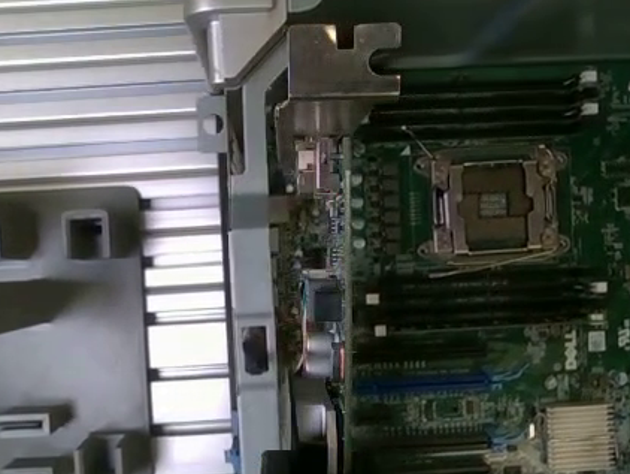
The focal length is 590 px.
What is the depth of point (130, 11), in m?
0.404
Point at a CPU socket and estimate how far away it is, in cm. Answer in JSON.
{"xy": [493, 193], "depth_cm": 38.7}
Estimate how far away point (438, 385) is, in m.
0.392
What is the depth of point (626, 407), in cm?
39.7
